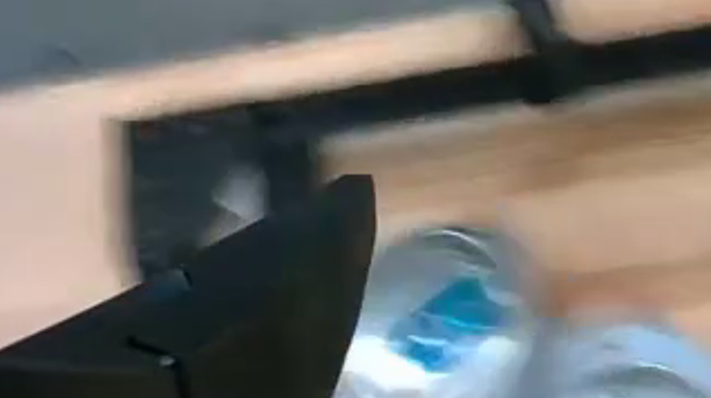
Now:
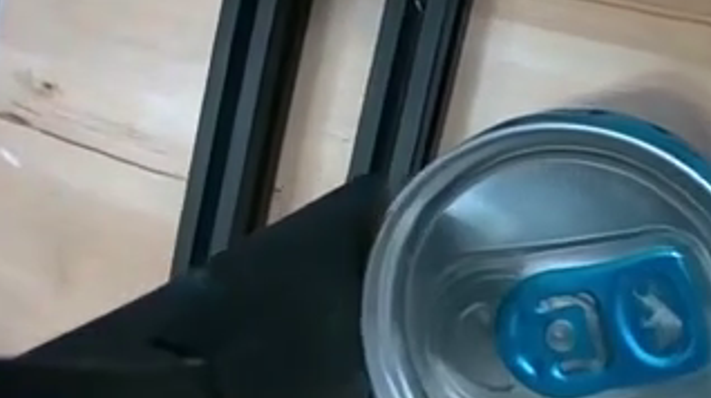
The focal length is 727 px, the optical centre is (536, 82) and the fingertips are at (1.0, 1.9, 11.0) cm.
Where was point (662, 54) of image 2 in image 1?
[463, 201]
